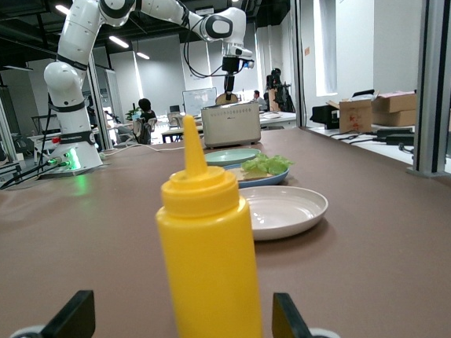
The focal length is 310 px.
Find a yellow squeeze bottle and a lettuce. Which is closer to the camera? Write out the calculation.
Yellow squeeze bottle: at (203, 219), depth: about 13.5 cm
Lettuce: at (276, 164), depth: about 69.7 cm
Compare the depths: 13.5 < 69.7
Closer to the camera: yellow squeeze bottle
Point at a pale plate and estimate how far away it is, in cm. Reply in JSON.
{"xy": [284, 211], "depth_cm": 47.8}
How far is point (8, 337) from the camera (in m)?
0.28
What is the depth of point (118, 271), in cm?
37.8
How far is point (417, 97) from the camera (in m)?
0.59
